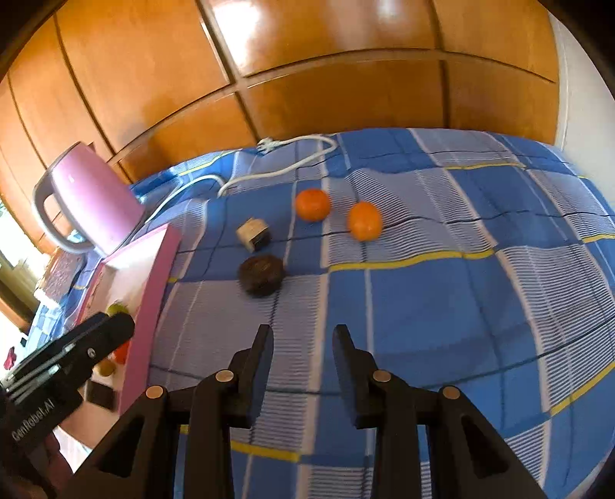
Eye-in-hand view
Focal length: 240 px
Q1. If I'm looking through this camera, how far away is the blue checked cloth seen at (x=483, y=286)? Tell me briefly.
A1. Somewhere near 15.4 cm.

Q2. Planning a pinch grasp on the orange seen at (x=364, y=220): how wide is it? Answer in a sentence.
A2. It's about 3.4 cm across.

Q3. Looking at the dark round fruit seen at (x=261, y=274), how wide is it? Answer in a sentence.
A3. That'd be about 4.2 cm.

